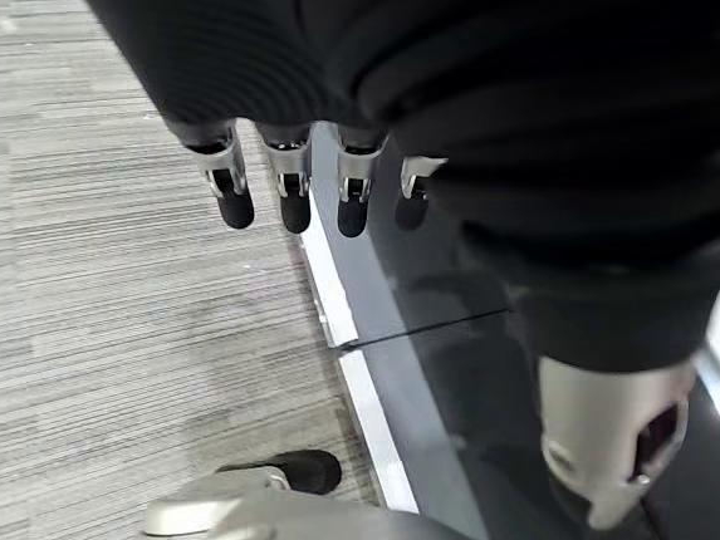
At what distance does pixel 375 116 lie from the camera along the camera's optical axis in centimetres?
6.6

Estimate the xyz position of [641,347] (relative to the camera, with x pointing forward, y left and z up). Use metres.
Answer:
(0.060, -0.044, -0.012)

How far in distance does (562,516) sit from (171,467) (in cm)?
54.4

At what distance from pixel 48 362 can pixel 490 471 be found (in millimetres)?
650

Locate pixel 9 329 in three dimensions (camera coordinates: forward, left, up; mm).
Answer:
(571, 521, -89)

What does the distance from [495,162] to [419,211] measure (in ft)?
0.346

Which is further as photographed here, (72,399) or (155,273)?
(155,273)

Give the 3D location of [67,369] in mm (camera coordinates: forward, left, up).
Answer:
(567, 433, -148)

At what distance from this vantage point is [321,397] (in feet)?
2.077

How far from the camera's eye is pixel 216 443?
566 mm

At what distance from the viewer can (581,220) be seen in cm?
5.2

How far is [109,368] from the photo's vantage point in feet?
1.907

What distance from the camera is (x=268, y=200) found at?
785 mm

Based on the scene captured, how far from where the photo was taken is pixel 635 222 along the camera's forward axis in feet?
0.160

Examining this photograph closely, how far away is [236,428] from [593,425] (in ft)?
1.952

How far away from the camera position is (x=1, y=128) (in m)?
0.717

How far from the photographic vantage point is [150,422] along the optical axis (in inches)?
22.04

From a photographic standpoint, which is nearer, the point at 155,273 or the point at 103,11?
the point at 103,11

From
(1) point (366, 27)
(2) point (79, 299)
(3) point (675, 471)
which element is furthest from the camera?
(2) point (79, 299)

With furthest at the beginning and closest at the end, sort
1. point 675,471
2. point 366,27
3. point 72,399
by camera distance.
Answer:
point 72,399, point 675,471, point 366,27

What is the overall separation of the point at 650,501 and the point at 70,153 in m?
1.054

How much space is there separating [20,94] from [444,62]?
1.008m
